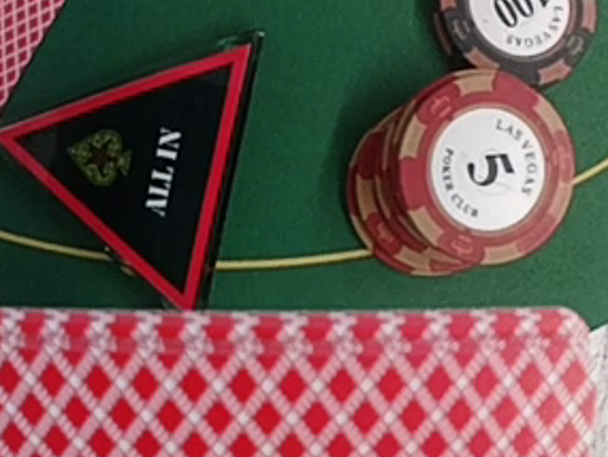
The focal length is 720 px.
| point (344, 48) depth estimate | 164 millimeters. |
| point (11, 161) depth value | 152 millimeters. |
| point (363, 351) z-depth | 56 millimeters. |
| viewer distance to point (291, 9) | 162 millimeters. |
